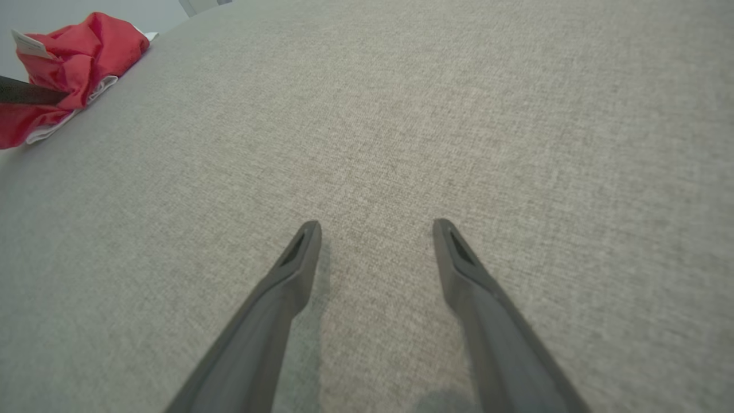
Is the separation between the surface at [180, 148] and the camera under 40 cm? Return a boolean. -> True
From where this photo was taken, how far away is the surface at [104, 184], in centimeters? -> Roughly 18.0 cm
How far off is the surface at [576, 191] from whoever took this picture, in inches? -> Roughly 3.8 in
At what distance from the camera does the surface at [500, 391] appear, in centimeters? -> Roughly 5.8 cm
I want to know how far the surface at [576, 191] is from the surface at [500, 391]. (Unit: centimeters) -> Roughly 7.3 cm
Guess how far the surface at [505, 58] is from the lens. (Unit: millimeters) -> Roughly 147 mm
